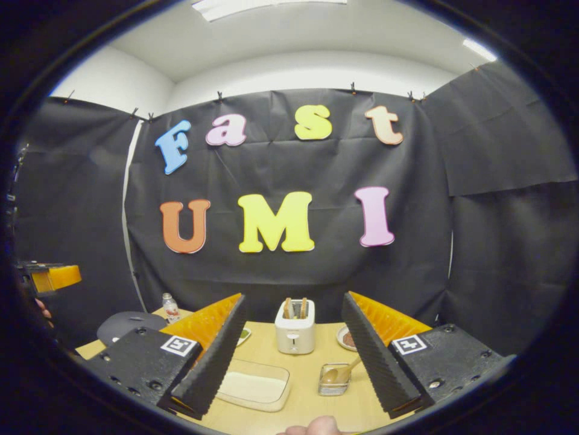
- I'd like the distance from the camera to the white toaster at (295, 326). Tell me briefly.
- Along the camera's viewing axis, the white toaster at (295, 326) is 49.3 cm out.
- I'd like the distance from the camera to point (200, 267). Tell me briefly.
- Along the camera's viewing axis, point (200, 267) is 88.7 cm out.
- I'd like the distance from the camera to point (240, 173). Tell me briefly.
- Along the camera's viewing axis, point (240, 173) is 95.1 cm out.
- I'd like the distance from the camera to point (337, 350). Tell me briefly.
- Along the camera's viewing axis, point (337, 350) is 50.2 cm out.
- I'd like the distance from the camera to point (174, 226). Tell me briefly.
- Along the camera's viewing axis, point (174, 226) is 89.5 cm out.
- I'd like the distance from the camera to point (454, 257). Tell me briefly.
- Along the camera's viewing axis, point (454, 257) is 73.7 cm out.
